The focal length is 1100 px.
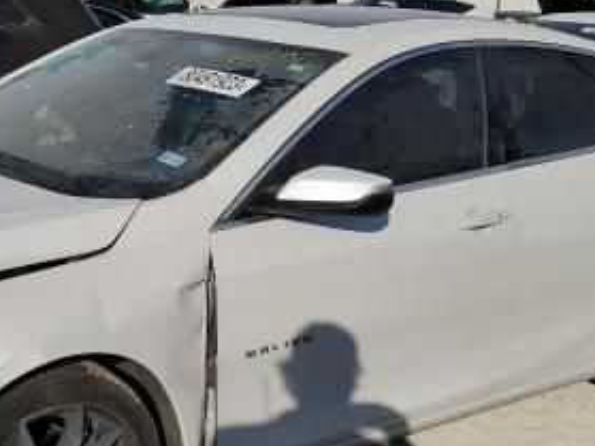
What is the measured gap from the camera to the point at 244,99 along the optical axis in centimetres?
347

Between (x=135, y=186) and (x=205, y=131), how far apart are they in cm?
34

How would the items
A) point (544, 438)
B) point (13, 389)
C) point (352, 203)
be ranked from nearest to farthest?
point (13, 389), point (352, 203), point (544, 438)

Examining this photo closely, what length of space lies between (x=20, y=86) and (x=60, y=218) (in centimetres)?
143

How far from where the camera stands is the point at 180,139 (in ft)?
11.0

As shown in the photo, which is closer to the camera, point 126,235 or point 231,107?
point 126,235

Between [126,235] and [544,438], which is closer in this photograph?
[126,235]

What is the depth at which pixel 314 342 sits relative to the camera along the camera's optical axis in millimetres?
3321

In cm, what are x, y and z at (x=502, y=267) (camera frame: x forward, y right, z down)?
(390, 69, 16)

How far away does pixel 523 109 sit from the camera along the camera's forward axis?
13.5ft

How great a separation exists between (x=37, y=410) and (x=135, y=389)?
1.13 ft

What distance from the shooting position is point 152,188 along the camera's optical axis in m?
3.12

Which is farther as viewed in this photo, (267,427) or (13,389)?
(267,427)

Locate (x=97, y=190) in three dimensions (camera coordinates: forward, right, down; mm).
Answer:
(3128, -575, -94)

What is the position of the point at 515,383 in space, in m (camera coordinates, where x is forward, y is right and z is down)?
(4.14, 0.79, 0.59)

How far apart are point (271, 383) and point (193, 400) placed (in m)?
0.29

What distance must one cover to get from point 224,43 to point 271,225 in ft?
3.00

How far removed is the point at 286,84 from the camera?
3.51 meters

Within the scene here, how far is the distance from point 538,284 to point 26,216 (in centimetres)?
199

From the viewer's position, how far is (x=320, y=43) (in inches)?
147

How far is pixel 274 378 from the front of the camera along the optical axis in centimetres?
324

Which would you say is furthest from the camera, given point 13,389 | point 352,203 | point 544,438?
point 544,438

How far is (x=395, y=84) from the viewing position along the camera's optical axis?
12.2 feet
